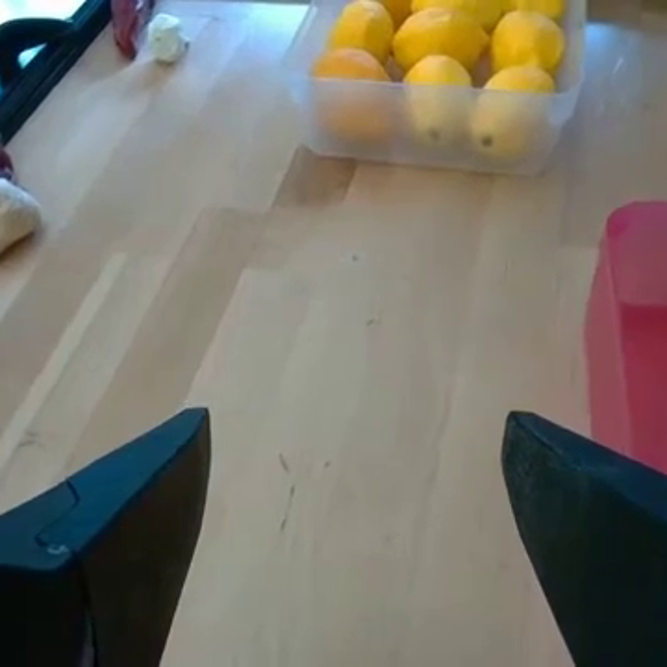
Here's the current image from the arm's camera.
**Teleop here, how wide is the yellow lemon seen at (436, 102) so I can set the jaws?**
Something like 3.7 cm.

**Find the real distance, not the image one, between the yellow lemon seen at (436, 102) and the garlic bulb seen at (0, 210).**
Roughly 28.6 cm.

